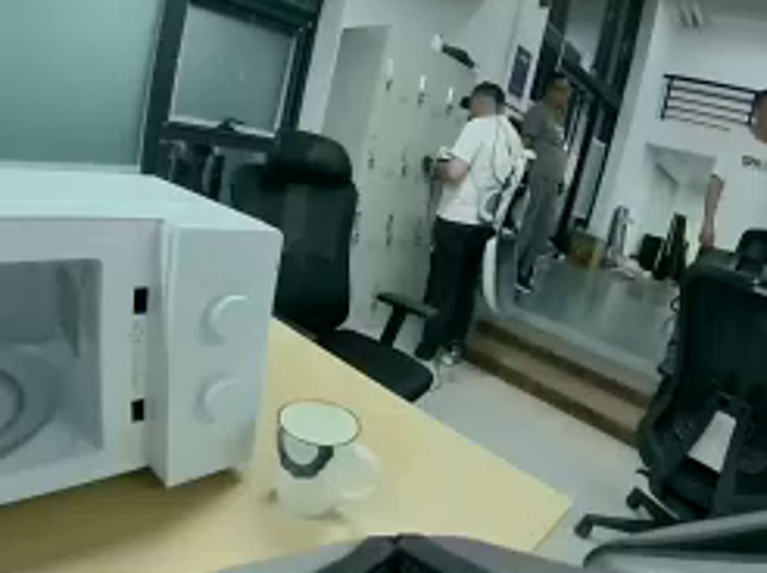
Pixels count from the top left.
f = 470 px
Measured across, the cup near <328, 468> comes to 8.2 cm.
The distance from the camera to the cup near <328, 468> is 38.2 cm.
